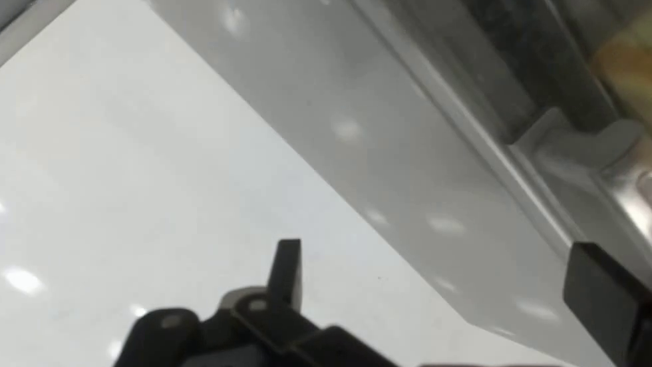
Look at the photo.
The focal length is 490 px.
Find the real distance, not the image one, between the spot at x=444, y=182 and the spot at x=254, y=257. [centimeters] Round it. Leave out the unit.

35

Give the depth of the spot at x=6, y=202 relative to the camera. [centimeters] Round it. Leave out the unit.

53

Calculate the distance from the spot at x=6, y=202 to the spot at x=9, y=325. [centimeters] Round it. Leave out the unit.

14

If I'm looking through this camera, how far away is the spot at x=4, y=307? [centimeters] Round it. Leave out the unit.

55

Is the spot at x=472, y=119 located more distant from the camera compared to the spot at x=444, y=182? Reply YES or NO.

NO

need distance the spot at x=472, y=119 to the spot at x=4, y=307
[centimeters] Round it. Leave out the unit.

56

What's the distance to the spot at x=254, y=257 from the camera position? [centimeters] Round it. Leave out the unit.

58

